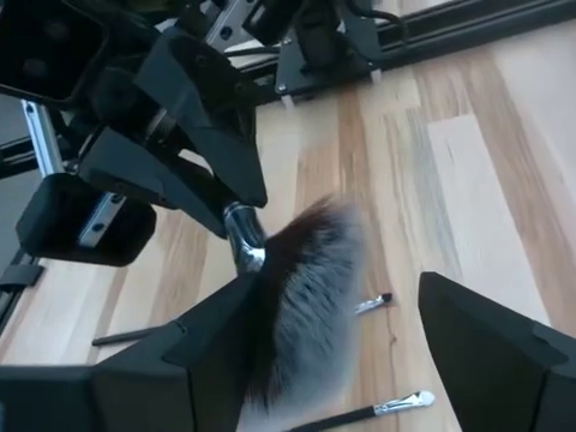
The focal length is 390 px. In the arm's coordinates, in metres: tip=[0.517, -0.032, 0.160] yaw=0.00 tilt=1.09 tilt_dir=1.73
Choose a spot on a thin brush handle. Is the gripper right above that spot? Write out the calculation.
Thin brush handle: at (361, 414)
Where the gripper would land: (339, 284)
Error right in the picture ≈ -0.024 m (measured in the arm's xy plane; from this camera angle, the point appears right of the landing spot)
Error up in the picture ≈ 0.006 m (measured in the arm's xy plane; from this camera angle, the point appears below the landing spot)
Picture right, in the arm's axes = (cos(yaw), sin(yaw)) = (cos(0.00), sin(0.00)) = (1.000, 0.000)
Picture up, in the arm's axes = (-sin(yaw), cos(yaw)) = (0.000, 1.000)
Move = error right × picture right + error up × picture up = -0.024 × (1.000, 0.000) + 0.006 × (0.000, 1.000) = (-0.024, 0.006) m
New position = tip + move = (0.517, -0.032) + (-0.024, 0.006) = (0.493, -0.026) m
Length of the move = √((-0.024)² + 0.006²) = 0.025 m
Lined up (within 0.02 m)? 0.025 ≥ 0.02, so no
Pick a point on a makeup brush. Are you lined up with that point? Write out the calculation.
Makeup brush: at (313, 336)
Where the gripper would land: (339, 284)
Error right in the picture ≈ -0.008 m
Error up in the picture ≈ -0.014 m
Picture right, in the arm's axes = (cos(yaw), sin(yaw)) = (cos(0.00), sin(0.00)) = (1.000, 0.000)
Picture up, in the arm's axes = (-sin(yaw), cos(yaw)) = (0.000, 1.000)
Move = error right × picture right + error up × picture up = -0.008 × (1.000, 0.000) + (-0.014) × (0.000, 1.000) = (-0.008, -0.014) m
New position = tip + move = (0.517, -0.032) + (-0.008, -0.014) = (0.509, -0.046) m
Length of the move = √((-0.008)² + (-0.014)²) = 0.016 m
Lined up (within 0.02 m)? 0.016 < 0.02, so yes
